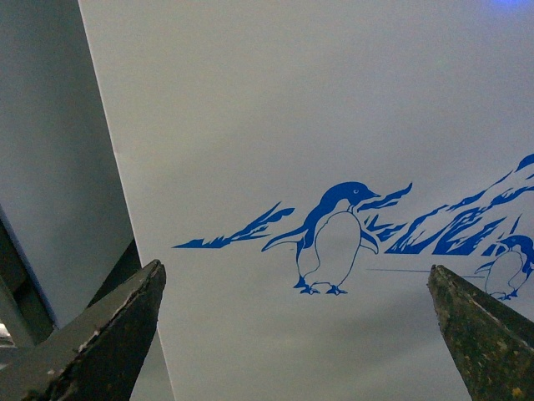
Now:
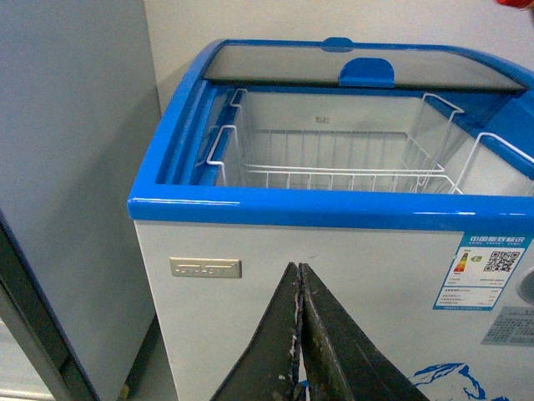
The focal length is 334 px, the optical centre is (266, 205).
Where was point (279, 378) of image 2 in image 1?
on the gripper
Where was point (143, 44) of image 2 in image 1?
hidden
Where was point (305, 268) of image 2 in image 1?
on the gripper
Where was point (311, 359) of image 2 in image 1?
on the gripper
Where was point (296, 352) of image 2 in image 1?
on the gripper
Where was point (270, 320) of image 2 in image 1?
on the gripper
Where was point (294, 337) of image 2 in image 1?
on the gripper
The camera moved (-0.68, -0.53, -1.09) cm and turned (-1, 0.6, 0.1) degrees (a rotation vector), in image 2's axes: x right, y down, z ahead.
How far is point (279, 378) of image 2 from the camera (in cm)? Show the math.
Same point in image 1: it moves with the camera, so can't triangulate
Depth by eye: about 5.9 cm
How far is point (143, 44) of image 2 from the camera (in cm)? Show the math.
Same point in image 1: hidden, so can't triangulate
Depth by eye: about 74.0 cm
